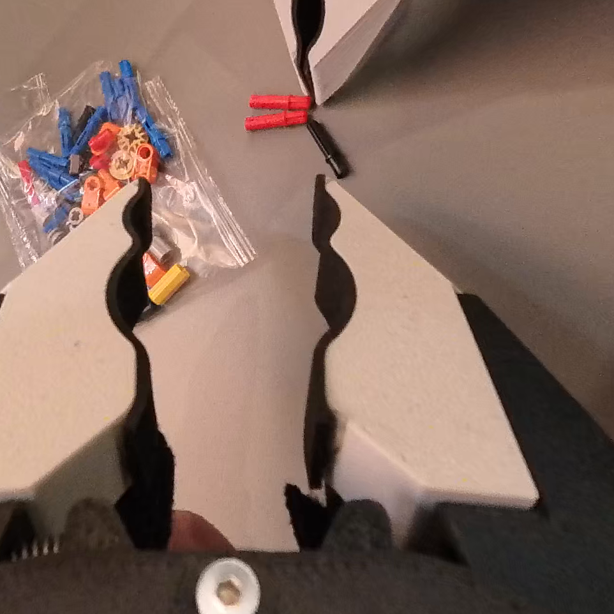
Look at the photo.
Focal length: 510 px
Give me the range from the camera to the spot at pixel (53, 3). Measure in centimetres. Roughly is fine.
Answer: Approx. 21cm.
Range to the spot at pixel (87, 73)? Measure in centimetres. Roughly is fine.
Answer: Approx. 20cm.
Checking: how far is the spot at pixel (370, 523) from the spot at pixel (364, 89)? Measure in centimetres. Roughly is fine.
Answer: Approx. 16cm.
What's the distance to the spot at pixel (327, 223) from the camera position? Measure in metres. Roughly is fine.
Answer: Approx. 0.12m.
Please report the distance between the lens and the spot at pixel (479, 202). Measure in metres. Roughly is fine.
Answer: Approx. 0.18m.
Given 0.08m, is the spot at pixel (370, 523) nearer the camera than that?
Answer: Yes.
